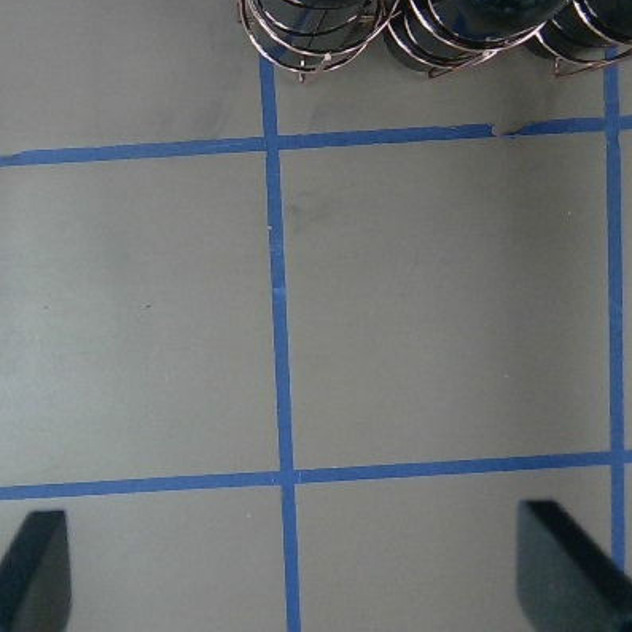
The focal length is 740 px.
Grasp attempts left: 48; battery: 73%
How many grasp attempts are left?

There are 48 grasp attempts left.

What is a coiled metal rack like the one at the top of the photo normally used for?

Holding bottles

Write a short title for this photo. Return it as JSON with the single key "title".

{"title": "Taped Grid Below a Coiled Wire Rack"}

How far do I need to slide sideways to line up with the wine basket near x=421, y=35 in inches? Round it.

For the wine basket near x=421, y=35: 4 inches to the right.

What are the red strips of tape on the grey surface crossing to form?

The strips are blue, not red, and they cross to form a grid of squares.

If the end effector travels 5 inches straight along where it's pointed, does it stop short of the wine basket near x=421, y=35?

Yes

